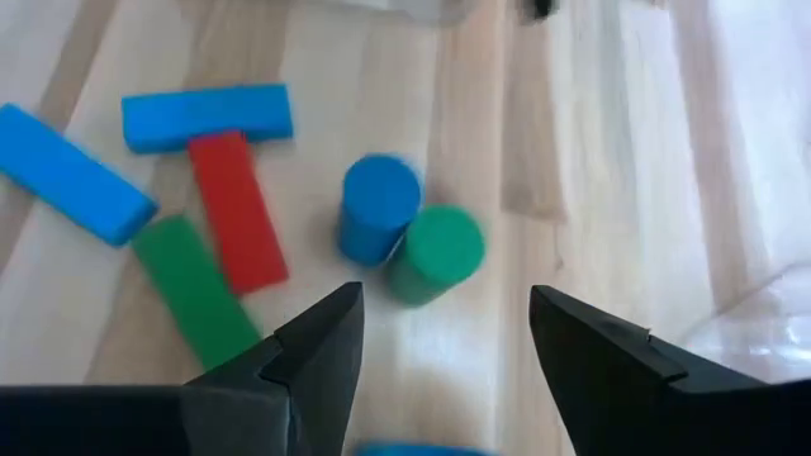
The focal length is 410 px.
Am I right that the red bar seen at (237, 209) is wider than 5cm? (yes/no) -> No.
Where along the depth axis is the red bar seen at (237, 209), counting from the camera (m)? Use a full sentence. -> From the lens, the red bar seen at (237, 209) is about 0.184m away.
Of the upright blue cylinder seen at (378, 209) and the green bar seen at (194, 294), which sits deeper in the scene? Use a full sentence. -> Comparing how far the upright blue cylinder seen at (378, 209) and the green bar seen at (194, 294) are from the camera, the farther is the green bar.
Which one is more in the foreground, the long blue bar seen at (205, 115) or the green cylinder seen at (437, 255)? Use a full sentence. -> Looking at the long blue bar seen at (205, 115) and the green cylinder seen at (437, 255), the camera sits closer to the green cylinder.
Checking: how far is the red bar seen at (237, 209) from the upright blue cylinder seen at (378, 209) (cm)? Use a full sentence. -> The 3D distance between the red bar seen at (237, 209) and the upright blue cylinder seen at (378, 209) comes to 7.6cm.
